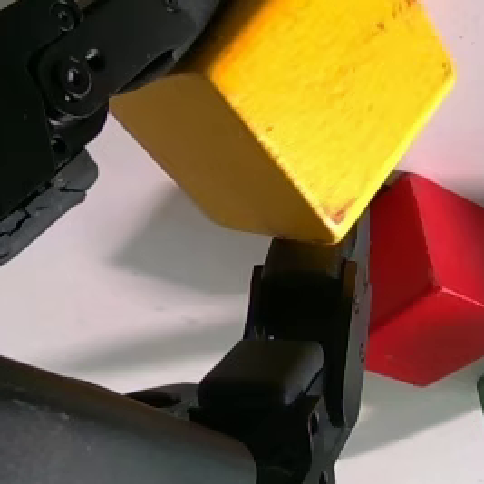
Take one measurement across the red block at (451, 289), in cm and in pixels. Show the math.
Actual size ~ 5.9 cm
Edge pixels: (450, 372), (453, 193)
Size in the image = sqrt((453 - 450)**2 + (372 - 193)**2) = 179 px
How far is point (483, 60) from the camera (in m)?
0.195
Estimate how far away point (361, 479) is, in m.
0.423
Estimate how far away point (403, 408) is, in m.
0.356
